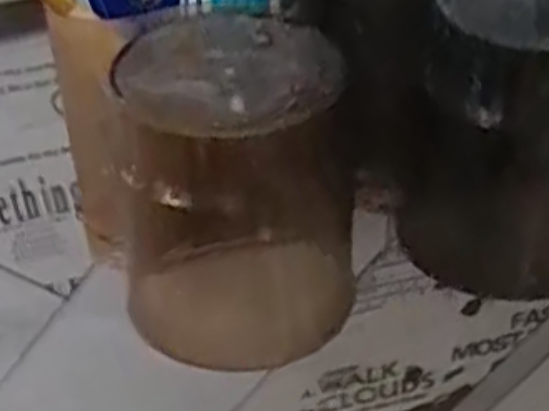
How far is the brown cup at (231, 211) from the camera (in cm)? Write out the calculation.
Opposite edges: (222, 9), (247, 370)
Real size ≈ 11.7 cm
Size in pixels = √((247 - 222)² + (370 - 9)²) = 362 px
Focal length ≈ 930 px
Distance from the camera = focal length · real size / size in pixels = 930 · 11.7 / 362 = 30.1 cm
